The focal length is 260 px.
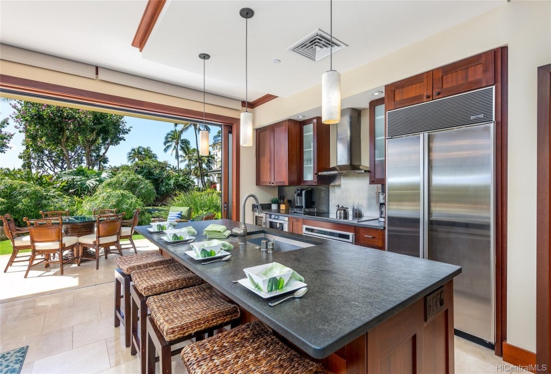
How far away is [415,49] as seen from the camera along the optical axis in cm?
256

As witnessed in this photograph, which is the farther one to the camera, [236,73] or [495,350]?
[236,73]

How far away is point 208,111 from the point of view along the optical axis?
178 inches

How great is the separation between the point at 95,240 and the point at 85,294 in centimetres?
131

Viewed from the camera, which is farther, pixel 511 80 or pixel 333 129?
pixel 333 129

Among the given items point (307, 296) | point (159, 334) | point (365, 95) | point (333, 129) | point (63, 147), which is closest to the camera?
point (307, 296)

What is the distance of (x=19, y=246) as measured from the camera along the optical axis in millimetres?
3926

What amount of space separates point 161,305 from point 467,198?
7.98 ft

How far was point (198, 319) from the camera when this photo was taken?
1312mm

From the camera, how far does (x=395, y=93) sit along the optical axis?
110 inches

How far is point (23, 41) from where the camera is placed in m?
2.86

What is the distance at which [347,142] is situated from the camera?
3816 millimetres

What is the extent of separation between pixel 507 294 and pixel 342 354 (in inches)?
73.6

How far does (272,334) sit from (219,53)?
266cm

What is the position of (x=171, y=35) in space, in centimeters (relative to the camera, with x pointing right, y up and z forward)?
(-95, 139, 240)

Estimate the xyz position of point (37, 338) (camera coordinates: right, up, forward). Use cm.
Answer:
(-210, -133, 231)

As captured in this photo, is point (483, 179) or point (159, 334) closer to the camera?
point (159, 334)

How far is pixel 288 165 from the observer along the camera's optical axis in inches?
171

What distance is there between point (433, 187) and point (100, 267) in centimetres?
493

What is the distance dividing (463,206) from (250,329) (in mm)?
2056

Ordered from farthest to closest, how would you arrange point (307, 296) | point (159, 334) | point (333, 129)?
point (333, 129)
point (159, 334)
point (307, 296)

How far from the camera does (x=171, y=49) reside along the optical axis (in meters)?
2.66

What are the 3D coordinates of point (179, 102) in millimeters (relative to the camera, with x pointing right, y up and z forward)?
(-1551, 1363, 4219)
